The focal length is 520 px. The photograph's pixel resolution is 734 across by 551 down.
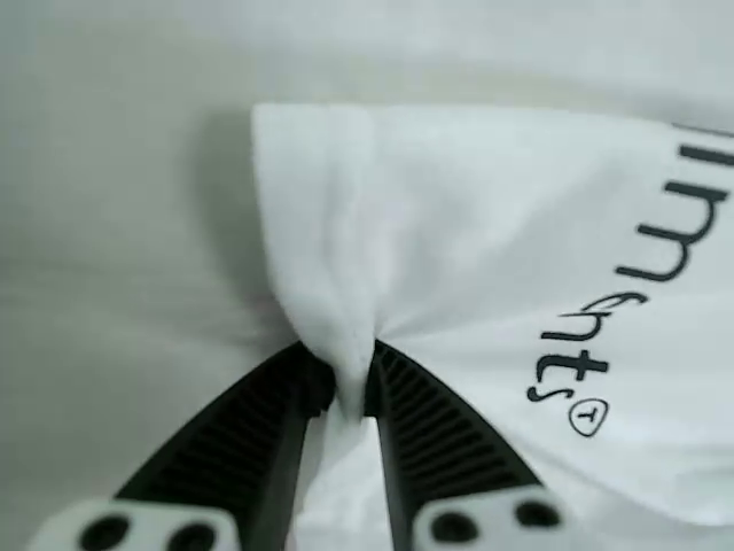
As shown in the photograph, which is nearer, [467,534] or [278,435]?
[467,534]

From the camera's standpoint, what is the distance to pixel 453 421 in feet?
0.36

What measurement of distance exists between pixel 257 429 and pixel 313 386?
0.03m

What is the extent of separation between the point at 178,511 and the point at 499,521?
50 mm

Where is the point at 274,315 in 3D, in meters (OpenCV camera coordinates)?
(-0.025, 0.011, 0.142)

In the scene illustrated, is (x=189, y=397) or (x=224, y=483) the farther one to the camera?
(x=189, y=397)

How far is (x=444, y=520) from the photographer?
8.2 cm

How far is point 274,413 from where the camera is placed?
0.11m

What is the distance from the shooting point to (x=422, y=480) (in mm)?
95

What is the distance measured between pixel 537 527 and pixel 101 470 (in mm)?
138

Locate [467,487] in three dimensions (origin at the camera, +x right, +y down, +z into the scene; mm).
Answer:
(18, 37, 92)

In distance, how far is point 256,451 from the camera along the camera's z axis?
0.334 feet

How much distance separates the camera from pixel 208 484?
0.304 feet

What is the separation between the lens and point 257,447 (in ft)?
0.34

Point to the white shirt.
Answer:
(483, 265)

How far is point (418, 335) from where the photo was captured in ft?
0.51

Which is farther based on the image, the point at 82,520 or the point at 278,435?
the point at 278,435
